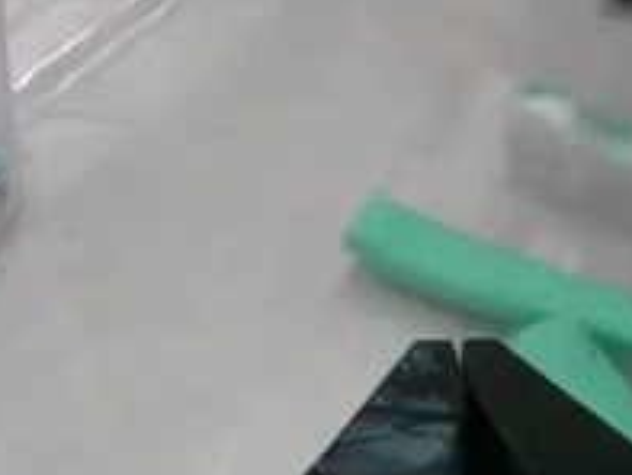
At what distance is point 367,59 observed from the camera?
0.376 metres

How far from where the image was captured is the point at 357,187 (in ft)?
1.038

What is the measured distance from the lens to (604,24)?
1.302ft

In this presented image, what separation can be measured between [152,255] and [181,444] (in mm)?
69

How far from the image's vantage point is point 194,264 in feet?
0.953

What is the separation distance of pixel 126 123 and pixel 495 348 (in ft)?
0.850

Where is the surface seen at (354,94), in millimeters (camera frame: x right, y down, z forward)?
(13, -49, 358)

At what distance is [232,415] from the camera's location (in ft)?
0.810

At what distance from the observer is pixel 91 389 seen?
0.834 ft

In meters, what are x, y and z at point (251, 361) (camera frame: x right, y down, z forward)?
(-0.016, 0.031, 0.261)

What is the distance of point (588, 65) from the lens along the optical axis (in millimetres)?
373

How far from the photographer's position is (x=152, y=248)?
0.970 feet

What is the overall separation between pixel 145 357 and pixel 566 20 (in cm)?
22.7

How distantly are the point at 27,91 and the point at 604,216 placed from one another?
0.654 ft

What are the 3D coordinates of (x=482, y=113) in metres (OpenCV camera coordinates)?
(0.056, -0.042, 0.348)

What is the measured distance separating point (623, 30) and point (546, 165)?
99 mm

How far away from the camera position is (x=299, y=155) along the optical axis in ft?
1.085
